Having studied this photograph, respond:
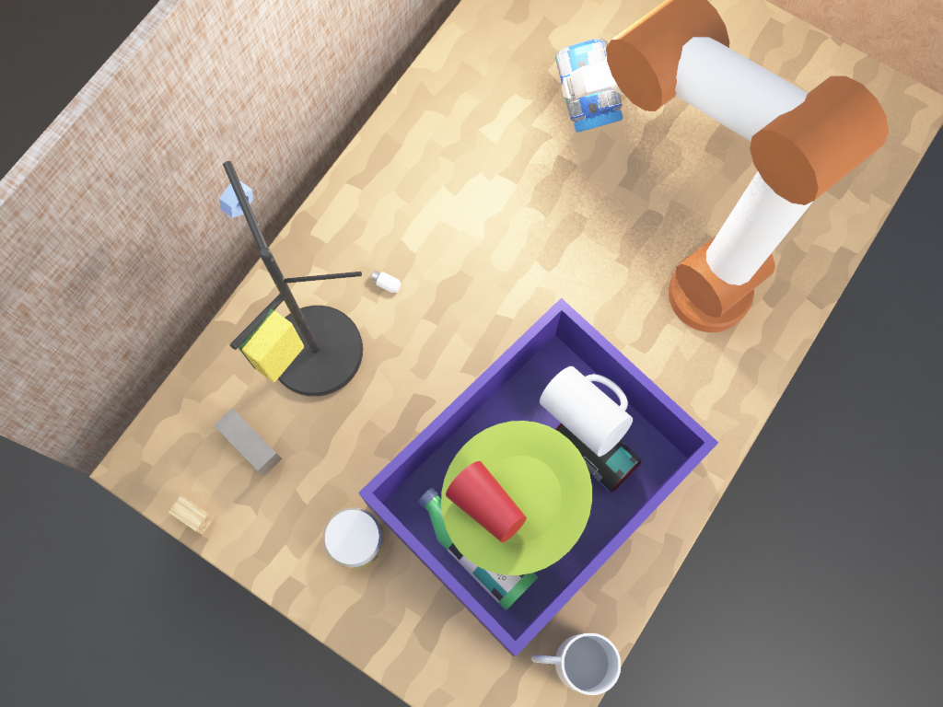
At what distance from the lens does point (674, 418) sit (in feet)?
4.551

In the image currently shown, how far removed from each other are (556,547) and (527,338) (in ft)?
0.968

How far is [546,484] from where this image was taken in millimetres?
1374

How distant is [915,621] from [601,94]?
1.308 metres

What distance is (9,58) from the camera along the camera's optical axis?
238.8cm

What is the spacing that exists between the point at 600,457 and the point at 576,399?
108 millimetres

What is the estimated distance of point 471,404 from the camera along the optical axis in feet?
4.683

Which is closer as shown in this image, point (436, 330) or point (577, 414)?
point (577, 414)

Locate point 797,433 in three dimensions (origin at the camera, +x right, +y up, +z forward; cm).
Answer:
(70.0, -17.1, 211.8)

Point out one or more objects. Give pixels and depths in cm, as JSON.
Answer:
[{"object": "sponge", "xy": [272, 346], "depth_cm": 124.5}, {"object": "block", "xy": [191, 515], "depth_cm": 141.4}]

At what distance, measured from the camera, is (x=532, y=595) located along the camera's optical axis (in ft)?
4.652

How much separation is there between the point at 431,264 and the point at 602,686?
679 millimetres

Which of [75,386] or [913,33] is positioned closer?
[75,386]

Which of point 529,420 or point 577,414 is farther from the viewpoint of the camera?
point 529,420

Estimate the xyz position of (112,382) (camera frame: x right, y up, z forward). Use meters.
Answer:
(-0.552, -0.045, 1.521)

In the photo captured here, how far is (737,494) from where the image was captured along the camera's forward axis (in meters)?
2.081

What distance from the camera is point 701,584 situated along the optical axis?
2028mm

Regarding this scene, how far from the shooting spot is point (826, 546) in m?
2.049
